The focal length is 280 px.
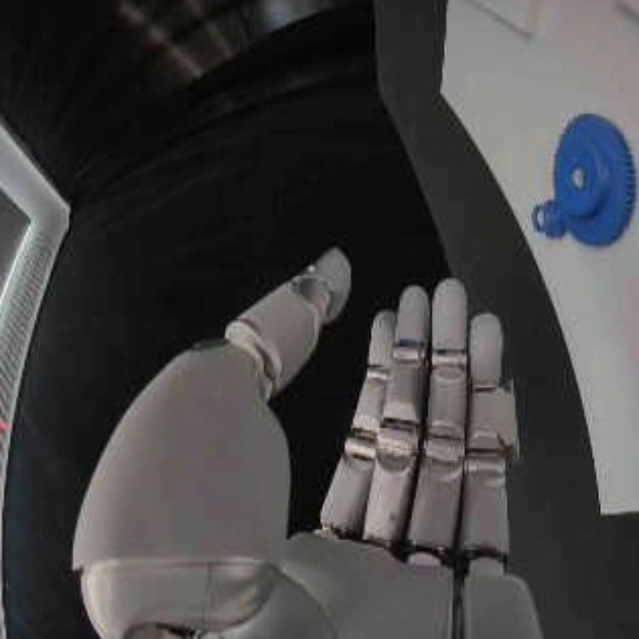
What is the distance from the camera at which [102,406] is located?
2.464 feet

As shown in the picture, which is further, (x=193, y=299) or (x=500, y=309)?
(x=193, y=299)

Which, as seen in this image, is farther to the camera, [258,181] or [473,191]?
[258,181]

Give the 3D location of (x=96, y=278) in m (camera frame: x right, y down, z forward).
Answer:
(-1.009, -0.191, 1.015)

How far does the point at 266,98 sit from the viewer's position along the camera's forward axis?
3.769 feet

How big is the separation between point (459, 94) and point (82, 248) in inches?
66.70

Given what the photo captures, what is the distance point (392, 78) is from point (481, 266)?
41.8 cm

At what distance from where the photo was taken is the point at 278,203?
0.89 meters

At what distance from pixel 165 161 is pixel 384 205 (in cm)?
111.3

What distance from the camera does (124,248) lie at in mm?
1034

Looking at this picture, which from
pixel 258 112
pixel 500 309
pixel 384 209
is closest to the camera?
pixel 500 309

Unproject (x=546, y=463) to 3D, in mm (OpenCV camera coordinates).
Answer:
(208, 93, 184)

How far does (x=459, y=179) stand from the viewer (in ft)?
1.07

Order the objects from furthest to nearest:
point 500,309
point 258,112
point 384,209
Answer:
point 258,112, point 384,209, point 500,309

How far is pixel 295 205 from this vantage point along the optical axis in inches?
34.27

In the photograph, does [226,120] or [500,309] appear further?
[226,120]

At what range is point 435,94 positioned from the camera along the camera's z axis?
0.33m

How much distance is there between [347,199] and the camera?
83.7cm

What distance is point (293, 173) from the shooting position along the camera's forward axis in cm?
93.6

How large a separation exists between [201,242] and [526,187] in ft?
3.08

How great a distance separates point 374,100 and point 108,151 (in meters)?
1.35

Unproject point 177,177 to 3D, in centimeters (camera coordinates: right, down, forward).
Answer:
(-63.3, -54.2, 112.1)

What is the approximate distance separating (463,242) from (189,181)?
43.89 inches
